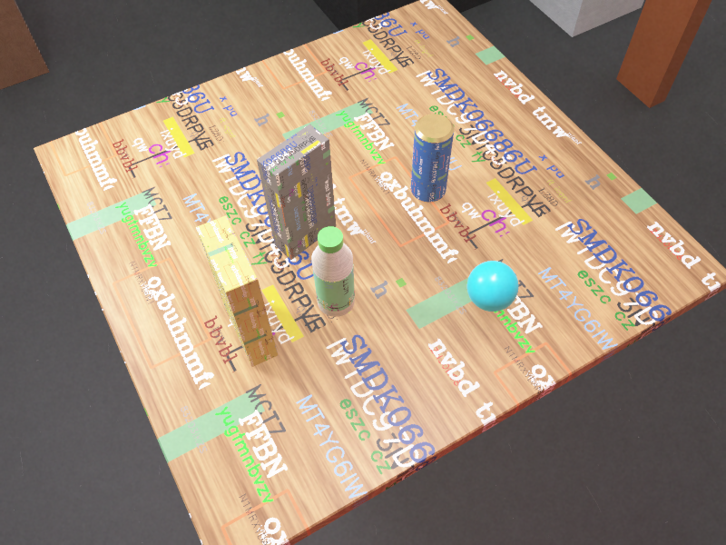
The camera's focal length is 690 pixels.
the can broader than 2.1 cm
Yes
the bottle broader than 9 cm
No
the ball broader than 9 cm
No
